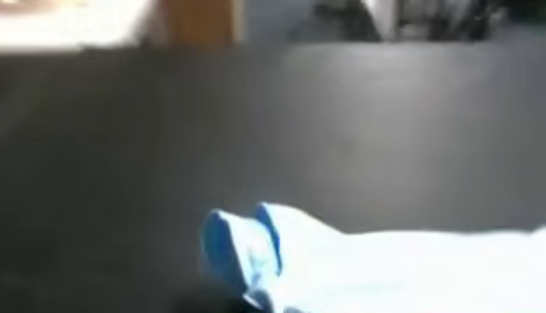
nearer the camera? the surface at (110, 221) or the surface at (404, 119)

The surface at (110, 221)

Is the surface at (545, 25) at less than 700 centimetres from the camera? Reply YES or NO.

YES

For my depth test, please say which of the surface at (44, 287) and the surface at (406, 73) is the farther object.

The surface at (406, 73)

